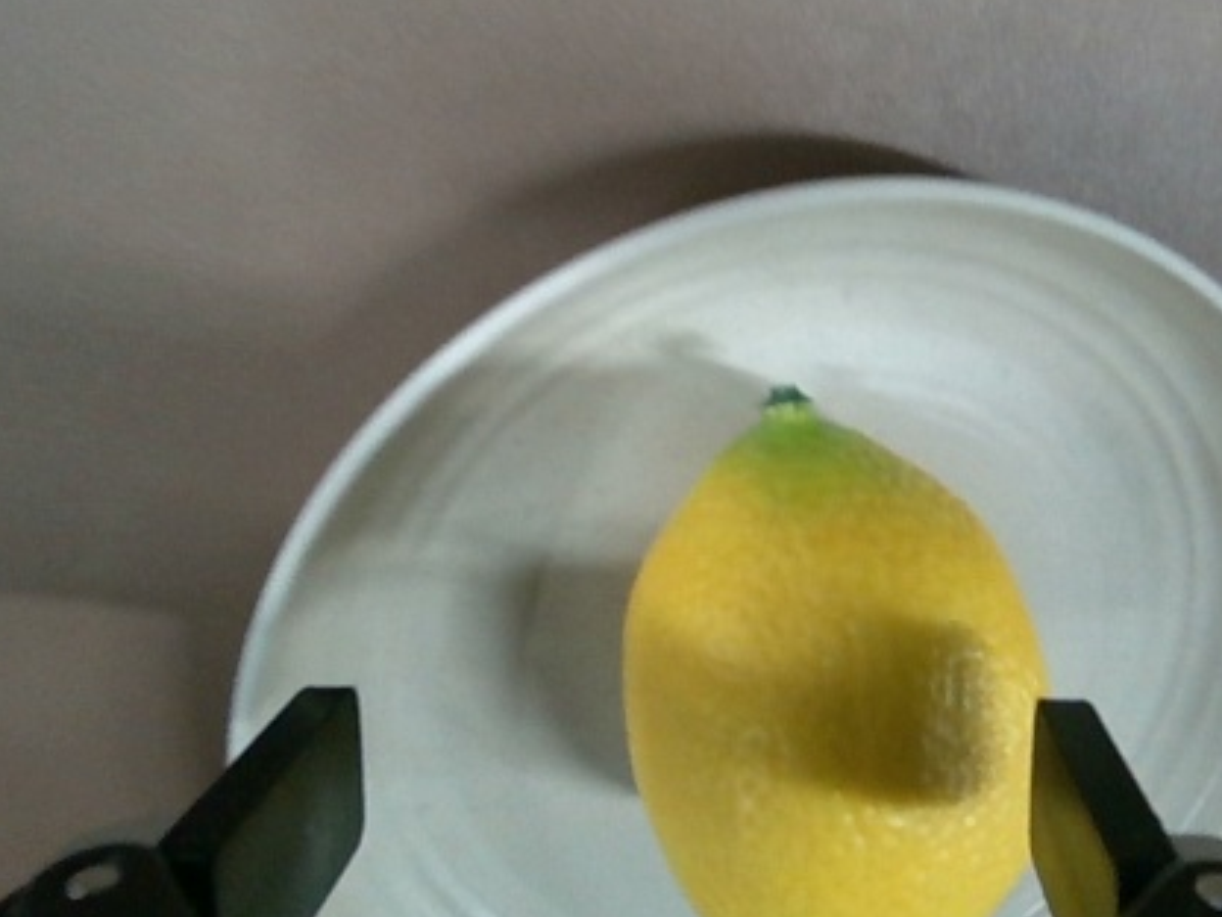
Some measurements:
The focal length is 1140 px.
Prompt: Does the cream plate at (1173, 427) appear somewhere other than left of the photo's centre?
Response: yes

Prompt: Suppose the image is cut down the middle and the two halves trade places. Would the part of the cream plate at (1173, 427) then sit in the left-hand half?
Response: yes

